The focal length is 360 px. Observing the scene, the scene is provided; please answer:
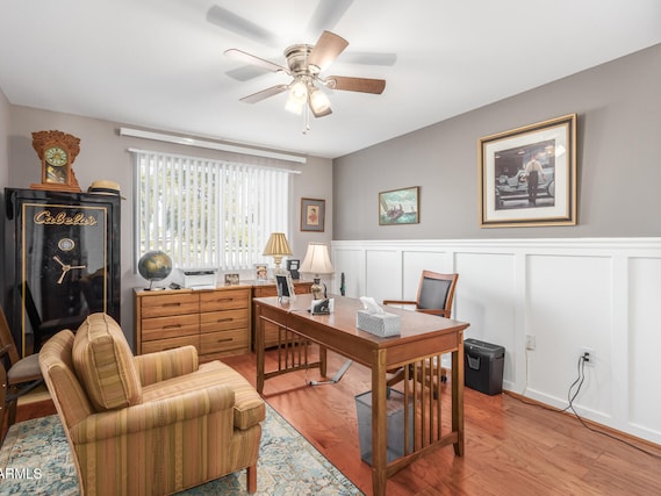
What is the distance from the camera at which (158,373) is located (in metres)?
2.28

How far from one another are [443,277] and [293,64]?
7.17 feet

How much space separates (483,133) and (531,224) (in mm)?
974

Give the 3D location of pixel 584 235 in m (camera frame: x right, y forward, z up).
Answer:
(1.90, 2.66, 0.10)

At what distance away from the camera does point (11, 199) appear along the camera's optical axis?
2834 millimetres

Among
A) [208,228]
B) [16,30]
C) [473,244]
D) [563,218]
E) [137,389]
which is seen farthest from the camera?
[208,228]

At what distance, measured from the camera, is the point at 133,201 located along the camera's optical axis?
3890 millimetres

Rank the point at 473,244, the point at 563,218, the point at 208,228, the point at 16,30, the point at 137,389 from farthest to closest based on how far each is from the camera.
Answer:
the point at 208,228 > the point at 473,244 > the point at 563,218 > the point at 16,30 > the point at 137,389

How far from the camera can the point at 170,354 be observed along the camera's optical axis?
236cm

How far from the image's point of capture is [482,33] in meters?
2.17

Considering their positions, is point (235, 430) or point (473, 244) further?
point (473, 244)

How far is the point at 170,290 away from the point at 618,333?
12.7 ft

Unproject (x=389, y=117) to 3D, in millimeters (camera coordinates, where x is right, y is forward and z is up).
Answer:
(604, 3636, 1328)

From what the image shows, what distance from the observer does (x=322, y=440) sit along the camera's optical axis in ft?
7.64

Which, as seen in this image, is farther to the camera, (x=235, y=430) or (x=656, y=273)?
(x=656, y=273)

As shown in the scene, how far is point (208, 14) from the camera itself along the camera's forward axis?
6.61 feet

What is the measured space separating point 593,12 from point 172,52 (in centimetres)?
256

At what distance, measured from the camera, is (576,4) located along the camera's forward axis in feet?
6.26

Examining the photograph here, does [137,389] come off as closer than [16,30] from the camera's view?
Yes

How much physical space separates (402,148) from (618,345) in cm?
280

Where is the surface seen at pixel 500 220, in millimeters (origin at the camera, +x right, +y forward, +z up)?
(1525, 3201, 251)

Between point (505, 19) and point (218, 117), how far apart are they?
268 centimetres

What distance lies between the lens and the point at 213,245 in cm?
437
